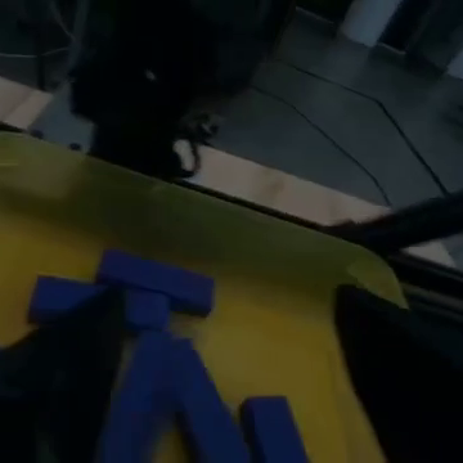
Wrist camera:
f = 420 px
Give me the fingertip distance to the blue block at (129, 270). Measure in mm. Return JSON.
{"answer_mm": 146}

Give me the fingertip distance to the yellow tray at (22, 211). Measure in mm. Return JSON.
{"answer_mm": 199}

